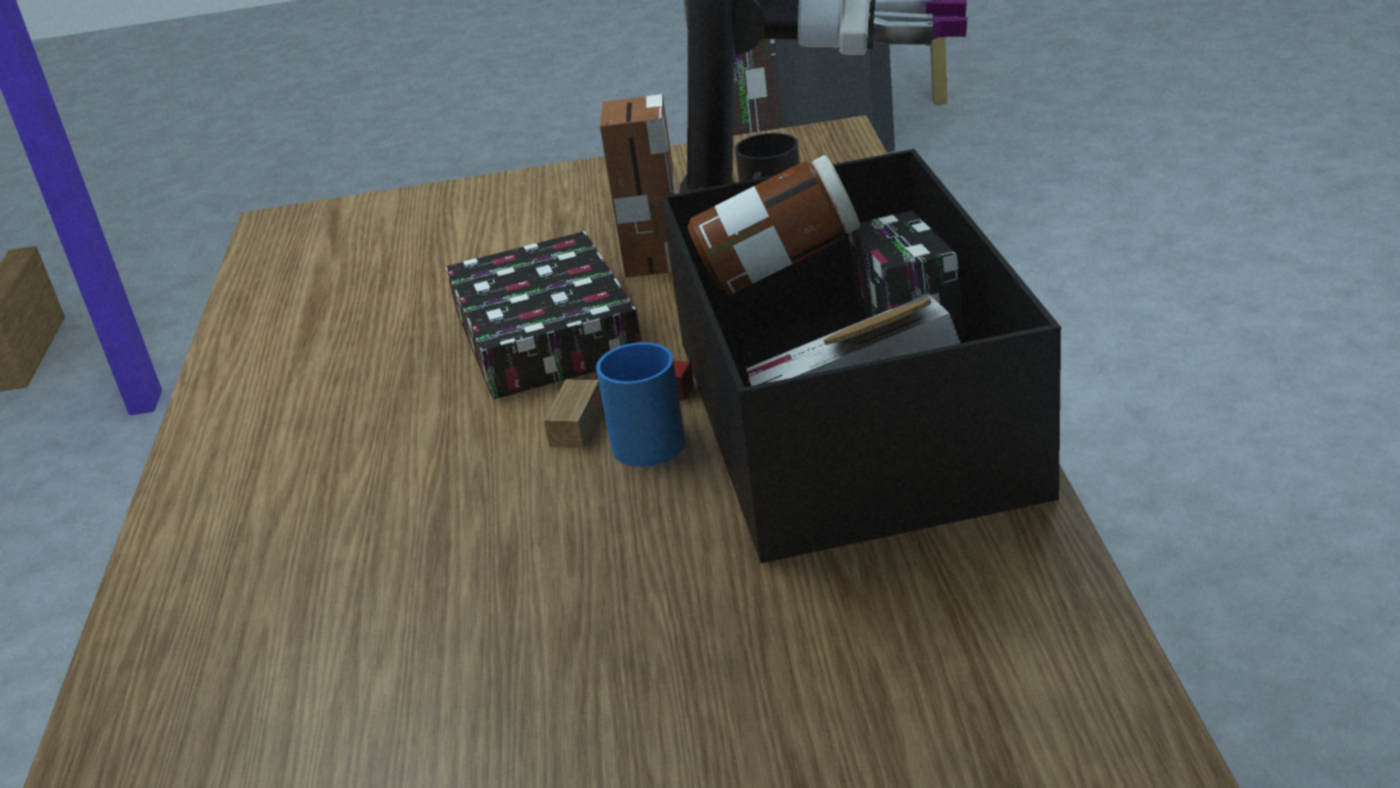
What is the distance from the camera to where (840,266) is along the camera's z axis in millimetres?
1523

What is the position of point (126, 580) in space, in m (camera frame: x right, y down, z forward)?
(-0.510, 0.166, 1.310)

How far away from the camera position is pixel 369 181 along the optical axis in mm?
4114

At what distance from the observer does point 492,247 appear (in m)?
1.794

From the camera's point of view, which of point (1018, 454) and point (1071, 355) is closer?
point (1018, 454)

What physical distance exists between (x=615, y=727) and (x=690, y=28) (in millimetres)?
725

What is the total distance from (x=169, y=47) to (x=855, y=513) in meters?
4.890

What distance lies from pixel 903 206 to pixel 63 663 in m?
1.750

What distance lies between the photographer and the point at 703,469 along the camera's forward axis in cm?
134.7

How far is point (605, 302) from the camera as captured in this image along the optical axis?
151.5 centimetres

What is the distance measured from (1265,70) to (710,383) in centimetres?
320.6

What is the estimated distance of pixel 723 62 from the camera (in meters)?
1.480

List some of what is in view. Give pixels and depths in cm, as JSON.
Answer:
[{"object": "jar", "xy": [773, 225], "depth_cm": 134.3}]

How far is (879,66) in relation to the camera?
3729 millimetres

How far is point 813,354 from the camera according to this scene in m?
1.275

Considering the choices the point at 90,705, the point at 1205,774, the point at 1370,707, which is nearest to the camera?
the point at 1205,774

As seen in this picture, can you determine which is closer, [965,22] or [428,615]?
[428,615]

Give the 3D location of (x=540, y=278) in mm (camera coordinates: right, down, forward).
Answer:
(-171, -124, 1578)
